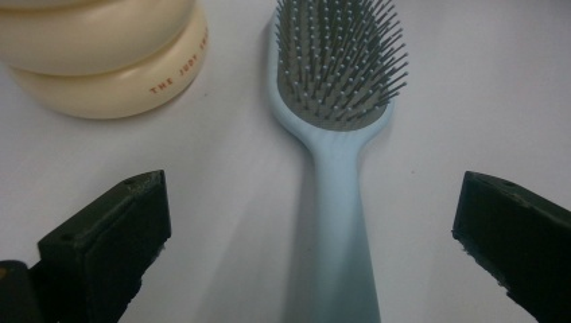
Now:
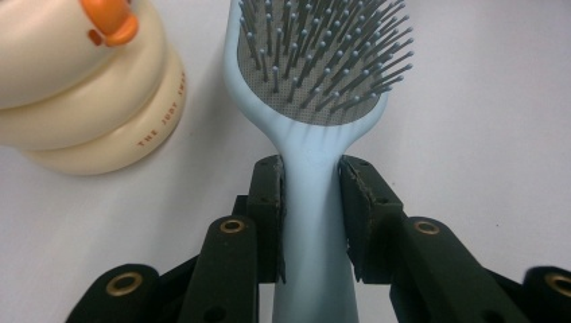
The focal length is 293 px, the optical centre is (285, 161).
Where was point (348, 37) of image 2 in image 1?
moved
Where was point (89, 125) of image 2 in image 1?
[103, 54]
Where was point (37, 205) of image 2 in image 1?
[25, 144]
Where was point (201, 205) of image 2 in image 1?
[207, 167]
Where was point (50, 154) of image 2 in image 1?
[52, 84]
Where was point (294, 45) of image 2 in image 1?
moved
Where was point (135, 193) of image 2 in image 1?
[137, 146]
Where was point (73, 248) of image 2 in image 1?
[59, 194]
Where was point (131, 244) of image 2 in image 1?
hidden
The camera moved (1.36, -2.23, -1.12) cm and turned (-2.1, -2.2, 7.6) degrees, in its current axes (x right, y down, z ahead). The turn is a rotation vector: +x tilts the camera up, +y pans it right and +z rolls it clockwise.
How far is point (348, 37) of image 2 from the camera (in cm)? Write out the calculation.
Same point in image 1: it moved, so can't triangulate
Depth ≈ 9.0 cm
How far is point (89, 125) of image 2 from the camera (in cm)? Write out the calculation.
Same point in image 1: (103, 54)
Lens distortion: small
With the camera's turn undone = (103, 54) rotated by (2.1, 2.2, -7.6) degrees = (103, 69)
Disparity in y = 69 - 125 = -56 px
Pixels from centre = 69 - 161 = -92 px
Depth = (focal length · move down - pixels from centre · move ahead) / disparity = (293 · (-2.23) - (-92) · (-1.12)) / (-56) = (-653.39 - 103.04) / (-56) = -756.43 / (-56) = 13.5 cm
